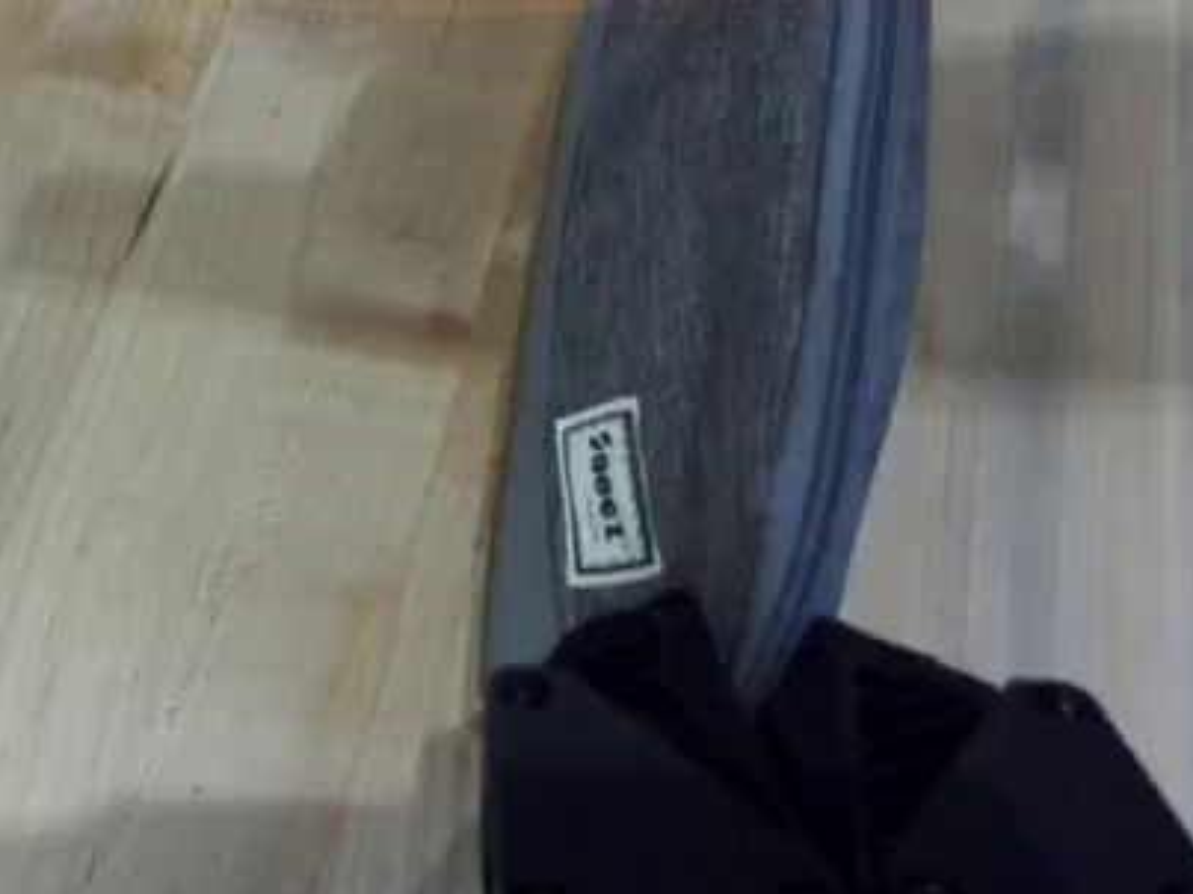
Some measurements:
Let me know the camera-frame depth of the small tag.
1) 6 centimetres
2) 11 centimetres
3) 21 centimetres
3
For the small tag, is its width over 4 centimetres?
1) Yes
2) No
2
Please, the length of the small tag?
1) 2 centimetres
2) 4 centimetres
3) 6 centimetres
2
